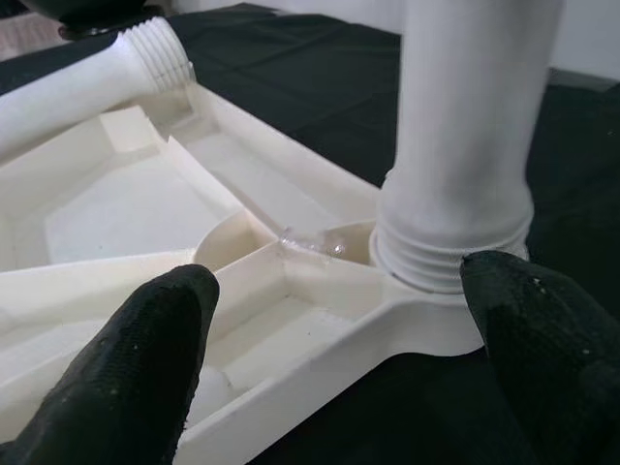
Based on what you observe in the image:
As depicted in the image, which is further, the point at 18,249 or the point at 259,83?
the point at 259,83

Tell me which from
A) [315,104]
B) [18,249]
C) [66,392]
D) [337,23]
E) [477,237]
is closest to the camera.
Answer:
[66,392]

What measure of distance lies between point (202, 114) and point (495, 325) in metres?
0.350

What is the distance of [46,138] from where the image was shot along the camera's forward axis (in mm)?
293

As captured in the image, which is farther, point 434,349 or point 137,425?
point 434,349

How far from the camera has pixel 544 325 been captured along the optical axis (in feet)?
0.223

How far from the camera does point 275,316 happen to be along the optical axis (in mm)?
191

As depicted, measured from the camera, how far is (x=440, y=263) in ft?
0.439

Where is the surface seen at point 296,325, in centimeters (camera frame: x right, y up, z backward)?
(-0.9, -4.4, -18.6)

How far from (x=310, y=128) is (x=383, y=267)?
0.714 ft

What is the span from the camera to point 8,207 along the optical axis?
10.87 inches

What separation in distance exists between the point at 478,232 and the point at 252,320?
0.113m

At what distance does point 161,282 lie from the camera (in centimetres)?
8.8

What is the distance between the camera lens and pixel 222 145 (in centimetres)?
34.2

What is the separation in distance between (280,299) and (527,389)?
137mm

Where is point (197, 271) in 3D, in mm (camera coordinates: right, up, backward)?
(-30, -10, -99)

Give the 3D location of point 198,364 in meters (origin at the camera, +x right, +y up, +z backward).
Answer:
(-0.025, -0.027, -0.082)

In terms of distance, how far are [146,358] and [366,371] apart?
4.43 inches

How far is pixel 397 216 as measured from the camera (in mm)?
140

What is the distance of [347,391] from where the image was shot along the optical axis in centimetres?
15.8

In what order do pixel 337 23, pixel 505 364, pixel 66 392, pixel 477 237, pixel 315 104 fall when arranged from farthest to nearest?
pixel 337 23 > pixel 315 104 > pixel 477 237 > pixel 505 364 > pixel 66 392

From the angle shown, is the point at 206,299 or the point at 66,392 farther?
the point at 206,299

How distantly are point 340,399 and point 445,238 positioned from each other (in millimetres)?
77
